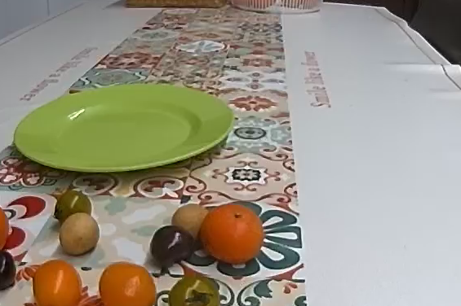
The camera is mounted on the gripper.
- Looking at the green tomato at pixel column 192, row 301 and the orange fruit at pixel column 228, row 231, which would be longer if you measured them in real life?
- The orange fruit.
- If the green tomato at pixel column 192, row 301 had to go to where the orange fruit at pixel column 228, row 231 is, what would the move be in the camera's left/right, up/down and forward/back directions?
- 0.7 inches to the right, 1.3 inches up and 1.9 inches forward.
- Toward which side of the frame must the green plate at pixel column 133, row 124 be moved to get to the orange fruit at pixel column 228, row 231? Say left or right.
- Right.
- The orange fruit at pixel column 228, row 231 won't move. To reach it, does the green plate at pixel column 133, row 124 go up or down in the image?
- Down.
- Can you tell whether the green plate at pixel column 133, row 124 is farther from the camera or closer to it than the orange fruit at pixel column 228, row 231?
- Farther.
